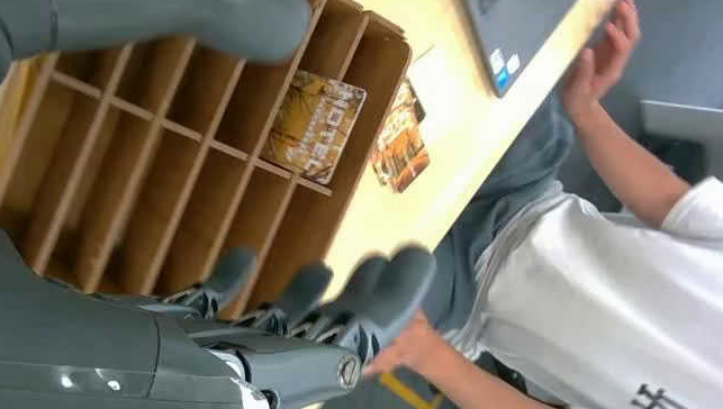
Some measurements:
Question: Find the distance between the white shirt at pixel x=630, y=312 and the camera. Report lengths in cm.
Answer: 84.3 centimetres

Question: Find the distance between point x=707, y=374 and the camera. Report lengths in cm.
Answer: 77.6 centimetres

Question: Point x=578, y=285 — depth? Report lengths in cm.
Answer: 89.3 centimetres

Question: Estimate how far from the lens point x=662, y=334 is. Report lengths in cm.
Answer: 81.4 centimetres

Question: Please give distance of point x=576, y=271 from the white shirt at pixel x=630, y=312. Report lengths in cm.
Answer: 10.4 centimetres

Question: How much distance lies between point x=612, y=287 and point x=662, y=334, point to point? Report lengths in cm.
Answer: 9.9 centimetres

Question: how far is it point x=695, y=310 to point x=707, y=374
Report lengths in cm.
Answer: 9.3 centimetres

